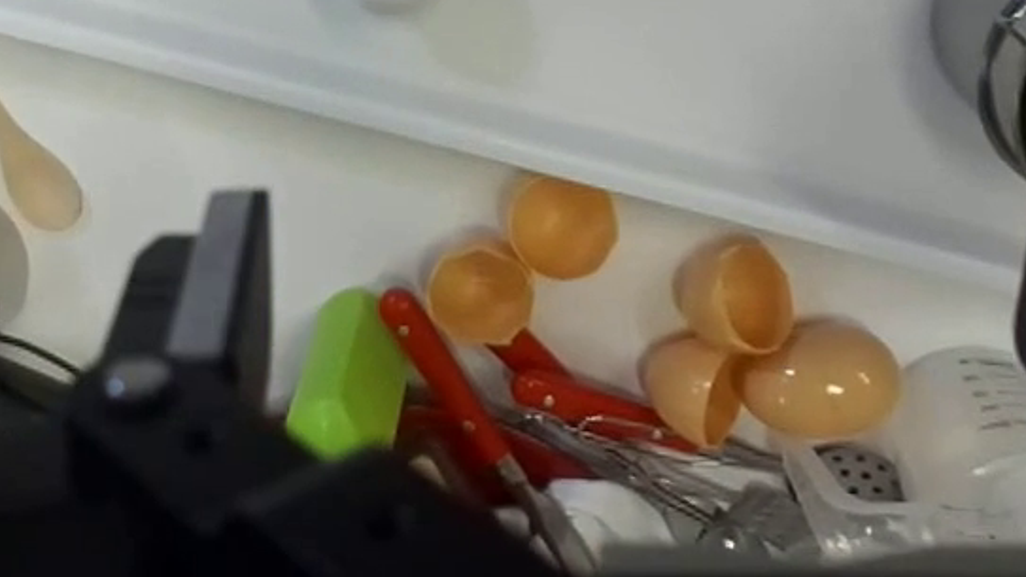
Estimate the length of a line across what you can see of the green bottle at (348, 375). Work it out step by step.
True size ≈ 4.5 cm
Edges: (301, 363), (407, 390)
Apparent size = √((407 − 301)² + (390 − 363)²) = 109 px
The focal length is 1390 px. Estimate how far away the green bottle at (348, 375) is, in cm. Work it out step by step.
Distance from the camera = focal length × true size ÷ apparent size = 1390 × 4.5 ÷ 109 = 57.4 cm
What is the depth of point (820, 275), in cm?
56.2
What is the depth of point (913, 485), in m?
0.541
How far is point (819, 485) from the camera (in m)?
0.535
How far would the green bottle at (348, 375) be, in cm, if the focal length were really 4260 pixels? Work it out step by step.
Distance from the camera = focal length × true size ÷ apparent size = 4260 × 4.5 ÷ 109 = 175.9 cm
